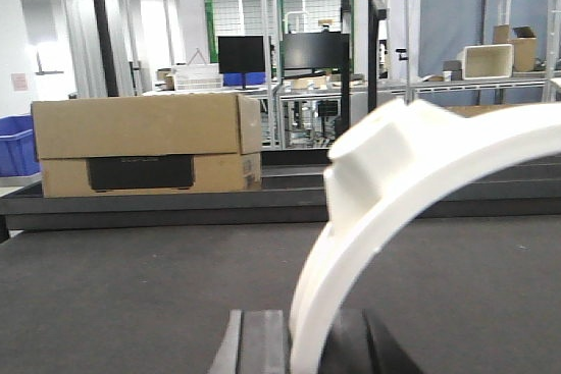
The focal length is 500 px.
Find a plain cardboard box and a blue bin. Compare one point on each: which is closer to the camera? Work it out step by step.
Plain cardboard box: pixel (205, 135), depth ≈ 108.5 cm
Blue bin: pixel (3, 140), depth ≈ 170.5 cm
Compare the depths: 108.5 < 170.5
Closer: plain cardboard box
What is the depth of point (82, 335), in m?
0.711
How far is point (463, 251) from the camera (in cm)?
89.8
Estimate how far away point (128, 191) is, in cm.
113.4
